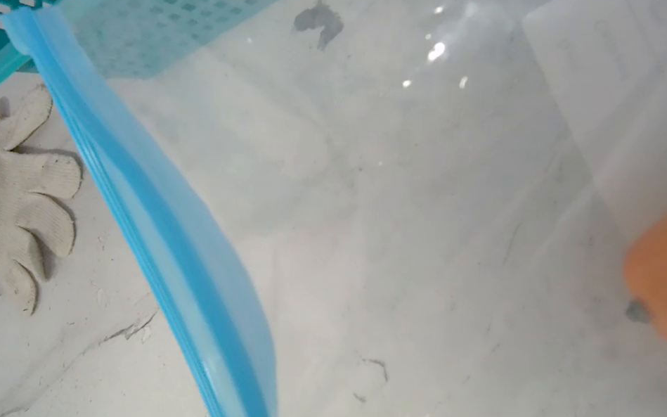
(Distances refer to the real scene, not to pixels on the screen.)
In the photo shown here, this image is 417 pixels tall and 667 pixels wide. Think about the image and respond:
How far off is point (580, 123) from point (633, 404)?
94 mm

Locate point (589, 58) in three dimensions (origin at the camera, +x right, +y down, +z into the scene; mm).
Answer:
(95, -53, 194)

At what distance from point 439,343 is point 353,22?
0.150 meters

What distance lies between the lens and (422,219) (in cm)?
21.6

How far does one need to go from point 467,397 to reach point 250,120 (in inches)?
6.66

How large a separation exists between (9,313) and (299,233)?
0.974 feet

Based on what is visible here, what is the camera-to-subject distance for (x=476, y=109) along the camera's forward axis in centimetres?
21.1

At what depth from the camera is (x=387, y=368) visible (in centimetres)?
21.6

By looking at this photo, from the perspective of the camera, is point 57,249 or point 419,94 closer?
point 419,94

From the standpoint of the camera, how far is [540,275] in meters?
0.193

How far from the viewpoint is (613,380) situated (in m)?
0.179

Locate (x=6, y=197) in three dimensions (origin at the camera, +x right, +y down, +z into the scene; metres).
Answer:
(-0.283, -0.008, 0.375)

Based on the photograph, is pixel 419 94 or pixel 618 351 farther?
pixel 419 94

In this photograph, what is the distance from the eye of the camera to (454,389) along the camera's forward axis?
20.2 centimetres

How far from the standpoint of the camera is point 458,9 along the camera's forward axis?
21.9 cm

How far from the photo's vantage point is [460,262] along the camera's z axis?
20.7cm

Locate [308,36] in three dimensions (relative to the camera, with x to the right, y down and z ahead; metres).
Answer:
(-0.015, -0.087, 0.256)

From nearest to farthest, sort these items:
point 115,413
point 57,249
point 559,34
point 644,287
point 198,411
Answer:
point 644,287 < point 559,34 < point 198,411 < point 115,413 < point 57,249

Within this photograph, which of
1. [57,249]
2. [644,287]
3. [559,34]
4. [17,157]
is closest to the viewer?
[644,287]

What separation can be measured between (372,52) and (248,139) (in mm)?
82

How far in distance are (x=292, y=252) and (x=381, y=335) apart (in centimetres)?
5.9

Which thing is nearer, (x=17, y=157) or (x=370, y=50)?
(x=370, y=50)

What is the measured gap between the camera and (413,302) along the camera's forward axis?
0.214 m
